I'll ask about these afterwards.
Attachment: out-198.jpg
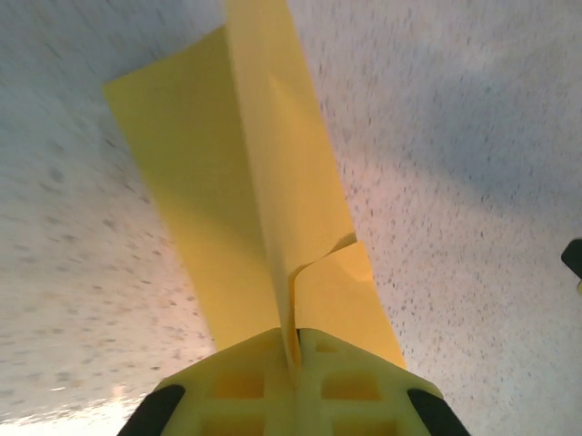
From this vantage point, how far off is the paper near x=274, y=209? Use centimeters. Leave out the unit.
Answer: 21.5
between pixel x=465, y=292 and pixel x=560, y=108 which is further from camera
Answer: pixel x=560, y=108
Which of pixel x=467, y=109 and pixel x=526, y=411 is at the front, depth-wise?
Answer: pixel x=467, y=109
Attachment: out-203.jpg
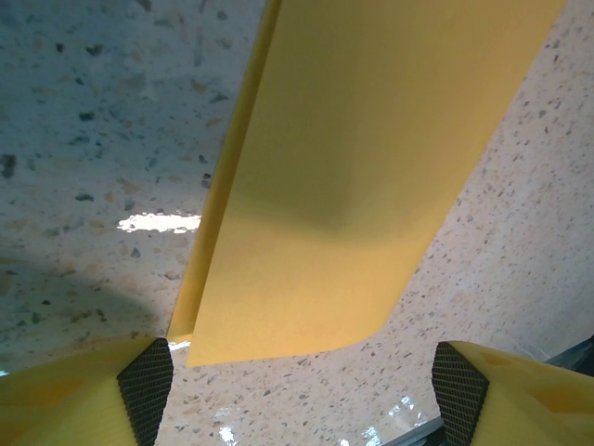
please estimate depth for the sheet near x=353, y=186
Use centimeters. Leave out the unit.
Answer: 10.6
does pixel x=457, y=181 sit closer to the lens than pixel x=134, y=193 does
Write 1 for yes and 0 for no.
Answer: 0
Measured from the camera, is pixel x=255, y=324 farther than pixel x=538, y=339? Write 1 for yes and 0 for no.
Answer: 0
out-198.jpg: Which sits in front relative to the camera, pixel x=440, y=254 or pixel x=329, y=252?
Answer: pixel x=329, y=252
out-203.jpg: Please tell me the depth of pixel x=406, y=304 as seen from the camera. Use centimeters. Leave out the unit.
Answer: 16.2
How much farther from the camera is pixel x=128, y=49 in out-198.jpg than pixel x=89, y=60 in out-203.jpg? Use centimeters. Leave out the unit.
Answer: 10.8
